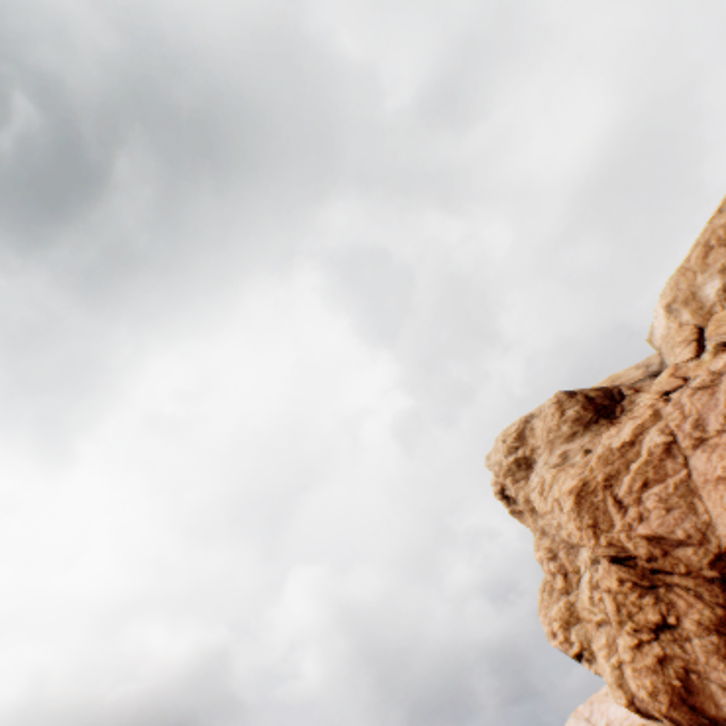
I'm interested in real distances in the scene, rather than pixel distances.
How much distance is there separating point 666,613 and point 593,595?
4184 millimetres

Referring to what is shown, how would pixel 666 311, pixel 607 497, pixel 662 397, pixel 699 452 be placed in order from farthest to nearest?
pixel 666 311, pixel 662 397, pixel 607 497, pixel 699 452

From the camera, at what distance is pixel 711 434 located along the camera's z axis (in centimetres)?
2429

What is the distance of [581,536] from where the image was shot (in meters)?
26.3

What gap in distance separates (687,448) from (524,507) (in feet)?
52.1

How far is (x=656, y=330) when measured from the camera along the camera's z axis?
124ft

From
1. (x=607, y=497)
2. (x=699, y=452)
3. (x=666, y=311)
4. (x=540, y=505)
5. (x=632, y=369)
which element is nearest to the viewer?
(x=699, y=452)

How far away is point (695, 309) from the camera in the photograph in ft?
115

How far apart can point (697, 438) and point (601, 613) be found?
8.99 metres

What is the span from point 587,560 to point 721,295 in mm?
15710

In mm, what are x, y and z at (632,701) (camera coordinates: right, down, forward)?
(11352, 14091, 25982)

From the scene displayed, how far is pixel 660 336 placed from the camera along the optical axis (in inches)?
1475

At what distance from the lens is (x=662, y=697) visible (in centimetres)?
2457

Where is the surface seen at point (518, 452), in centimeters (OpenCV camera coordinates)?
(1031, 594, 4069)

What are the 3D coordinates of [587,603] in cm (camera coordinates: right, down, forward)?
(1042, 1103, 2864)

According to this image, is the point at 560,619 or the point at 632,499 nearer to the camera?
the point at 632,499

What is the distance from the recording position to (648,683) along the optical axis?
81.6 ft

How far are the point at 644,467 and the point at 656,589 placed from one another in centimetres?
472

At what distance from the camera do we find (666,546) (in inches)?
941

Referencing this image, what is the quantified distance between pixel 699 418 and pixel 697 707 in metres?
10.8

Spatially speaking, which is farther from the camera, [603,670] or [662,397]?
[662,397]

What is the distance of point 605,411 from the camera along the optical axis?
38.3m

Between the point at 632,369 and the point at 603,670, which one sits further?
the point at 632,369
